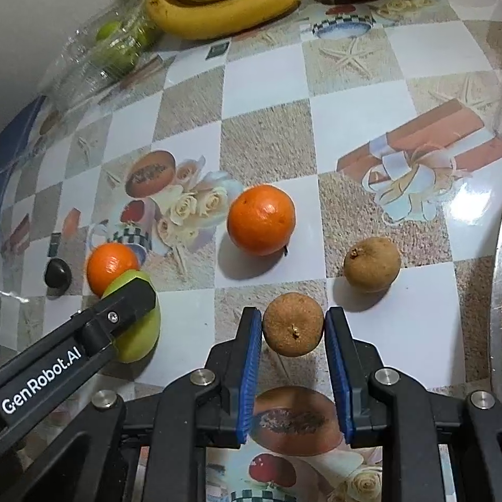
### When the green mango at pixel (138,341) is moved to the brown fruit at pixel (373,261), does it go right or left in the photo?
right

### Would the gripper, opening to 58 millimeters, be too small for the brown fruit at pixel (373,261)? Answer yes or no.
no

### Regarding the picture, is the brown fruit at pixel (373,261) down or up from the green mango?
up

